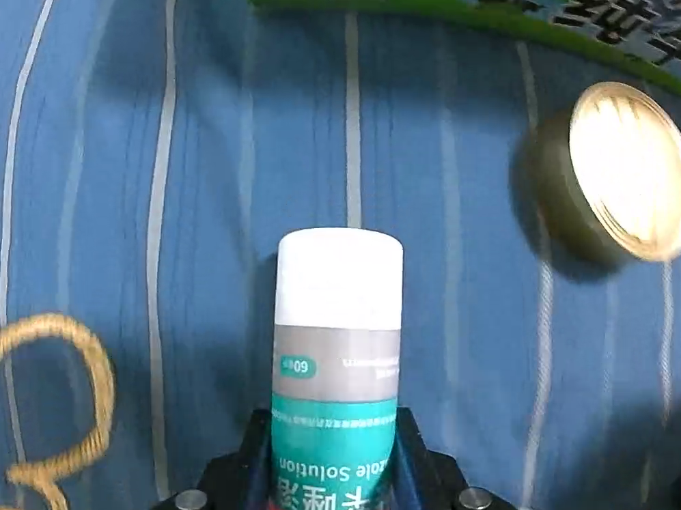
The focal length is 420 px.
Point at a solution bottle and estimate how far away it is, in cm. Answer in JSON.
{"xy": [338, 278], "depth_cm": 9.5}
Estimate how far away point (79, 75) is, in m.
0.117
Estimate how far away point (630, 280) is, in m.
0.124
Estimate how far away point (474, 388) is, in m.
0.124
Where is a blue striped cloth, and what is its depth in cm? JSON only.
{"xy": [46, 96], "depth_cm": 11.7}
